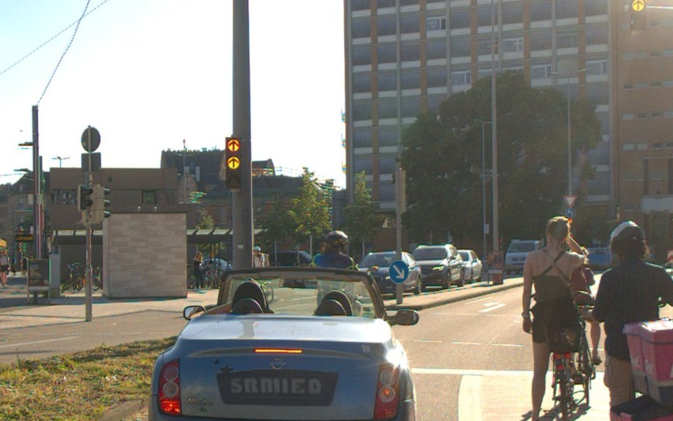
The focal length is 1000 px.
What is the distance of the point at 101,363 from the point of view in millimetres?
12026

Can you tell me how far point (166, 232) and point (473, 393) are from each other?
24503 millimetres

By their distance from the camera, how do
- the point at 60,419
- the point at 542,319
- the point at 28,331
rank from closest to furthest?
the point at 60,419 < the point at 542,319 < the point at 28,331

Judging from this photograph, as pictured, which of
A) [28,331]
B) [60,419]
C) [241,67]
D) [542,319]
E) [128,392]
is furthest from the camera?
[28,331]

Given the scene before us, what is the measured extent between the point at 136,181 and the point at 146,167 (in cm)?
119

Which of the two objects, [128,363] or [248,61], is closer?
[128,363]

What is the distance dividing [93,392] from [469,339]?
9198mm

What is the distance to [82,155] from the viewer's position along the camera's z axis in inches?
962

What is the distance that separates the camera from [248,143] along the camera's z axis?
16.5 m

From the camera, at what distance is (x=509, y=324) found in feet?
69.3

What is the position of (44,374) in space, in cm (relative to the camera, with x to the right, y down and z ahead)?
(-318, 171, 1066)

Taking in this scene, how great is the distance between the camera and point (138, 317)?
82.9 feet

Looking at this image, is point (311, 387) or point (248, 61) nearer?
point (311, 387)

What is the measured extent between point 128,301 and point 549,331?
23.8 meters

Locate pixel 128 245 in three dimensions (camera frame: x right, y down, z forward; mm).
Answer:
(-7178, 1140, 33997)

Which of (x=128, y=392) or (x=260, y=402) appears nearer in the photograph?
(x=260, y=402)

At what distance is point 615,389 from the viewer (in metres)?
7.27

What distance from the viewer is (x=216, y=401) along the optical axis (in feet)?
18.8

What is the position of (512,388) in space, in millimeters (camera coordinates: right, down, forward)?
(2020, 1953, 11579)

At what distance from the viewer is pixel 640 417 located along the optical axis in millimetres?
6186

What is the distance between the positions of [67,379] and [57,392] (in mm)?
847

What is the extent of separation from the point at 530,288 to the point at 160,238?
26647 mm

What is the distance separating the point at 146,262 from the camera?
34153mm
